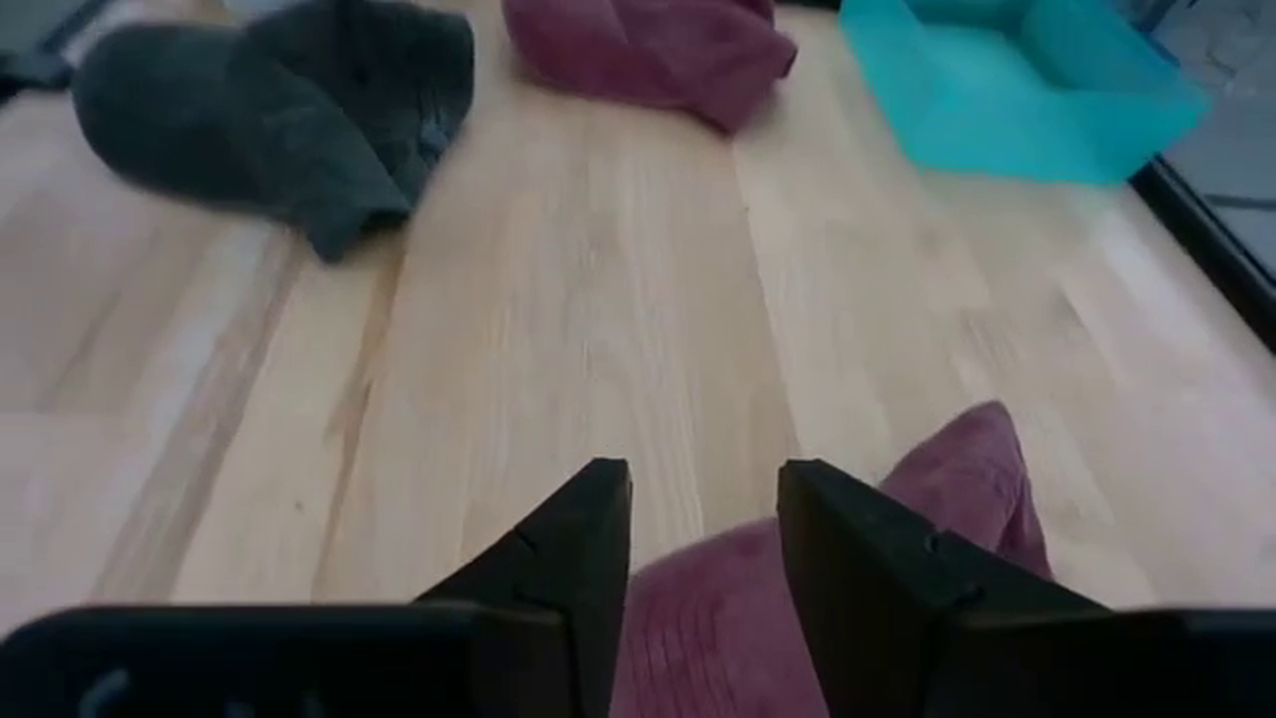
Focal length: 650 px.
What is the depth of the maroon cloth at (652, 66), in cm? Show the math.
Actual size: about 17.5 cm
Endpoints: (529, 66), (790, 66)
Size in the image = 790 - 529 = 261 px
Depth = focal length * actual size / size in the image = 650 * 17.5 / 261 = 43.6 cm
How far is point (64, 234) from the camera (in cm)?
30.8
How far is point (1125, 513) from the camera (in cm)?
29.0
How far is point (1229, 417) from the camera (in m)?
0.34
